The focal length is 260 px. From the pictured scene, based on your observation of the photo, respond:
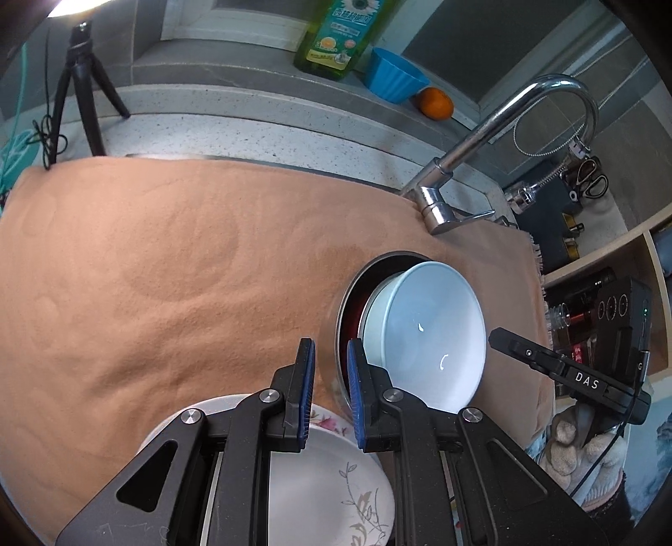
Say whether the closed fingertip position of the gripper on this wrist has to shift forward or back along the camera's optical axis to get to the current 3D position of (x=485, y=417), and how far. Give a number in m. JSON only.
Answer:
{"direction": "back", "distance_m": 0.071}

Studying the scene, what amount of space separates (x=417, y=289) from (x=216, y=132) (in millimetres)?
330

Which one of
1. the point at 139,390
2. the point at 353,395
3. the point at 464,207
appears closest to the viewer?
the point at 353,395

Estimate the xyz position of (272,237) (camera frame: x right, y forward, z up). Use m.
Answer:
(-0.054, 0.231, 0.036)

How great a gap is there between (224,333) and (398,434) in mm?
158

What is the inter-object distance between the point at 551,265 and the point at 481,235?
9.12 inches

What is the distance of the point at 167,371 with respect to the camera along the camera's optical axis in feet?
0.505

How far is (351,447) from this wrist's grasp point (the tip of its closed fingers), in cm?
8.1

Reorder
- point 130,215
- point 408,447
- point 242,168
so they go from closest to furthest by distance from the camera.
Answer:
point 408,447, point 130,215, point 242,168

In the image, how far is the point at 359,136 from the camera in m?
0.386

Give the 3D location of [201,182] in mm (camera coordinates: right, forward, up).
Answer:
(-128, 220, 93)

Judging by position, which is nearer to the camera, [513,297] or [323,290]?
[323,290]

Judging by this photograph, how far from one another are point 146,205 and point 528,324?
607mm

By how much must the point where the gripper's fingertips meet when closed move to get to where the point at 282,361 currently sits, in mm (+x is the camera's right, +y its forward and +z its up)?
(-38, 64, -33)

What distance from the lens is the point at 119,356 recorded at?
13.9cm

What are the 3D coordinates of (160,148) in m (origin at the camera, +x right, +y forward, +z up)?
(-0.222, 0.248, 0.167)

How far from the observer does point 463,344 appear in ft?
0.568

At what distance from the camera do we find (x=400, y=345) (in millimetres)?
167

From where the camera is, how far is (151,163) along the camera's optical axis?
0.202 metres

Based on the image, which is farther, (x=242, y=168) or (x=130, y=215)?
(x=242, y=168)

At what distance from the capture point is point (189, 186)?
0.213 metres

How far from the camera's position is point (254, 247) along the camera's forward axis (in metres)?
0.220

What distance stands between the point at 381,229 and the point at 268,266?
14.1 centimetres

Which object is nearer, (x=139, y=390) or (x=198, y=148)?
(x=139, y=390)

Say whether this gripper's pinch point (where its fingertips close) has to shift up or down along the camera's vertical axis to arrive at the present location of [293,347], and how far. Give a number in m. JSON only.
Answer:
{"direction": "down", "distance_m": 0.024}

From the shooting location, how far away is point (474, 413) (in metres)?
0.062

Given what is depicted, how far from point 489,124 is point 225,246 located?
0.307 meters
